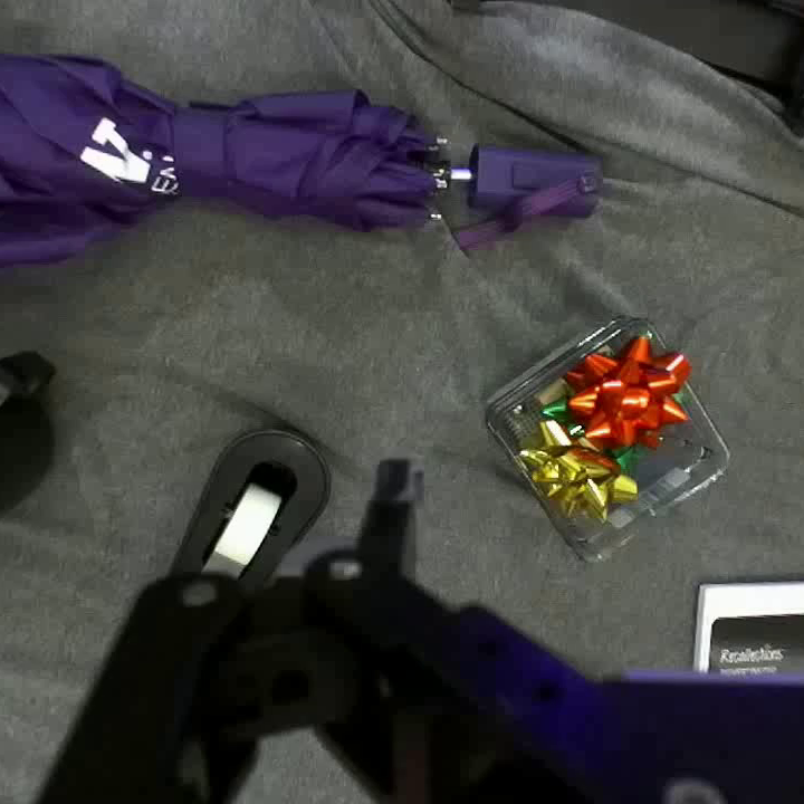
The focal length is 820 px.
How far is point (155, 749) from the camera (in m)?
0.082
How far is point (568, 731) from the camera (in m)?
0.078
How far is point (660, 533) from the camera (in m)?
0.561
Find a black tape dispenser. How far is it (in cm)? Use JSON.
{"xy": [265, 493], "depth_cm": 45.4}
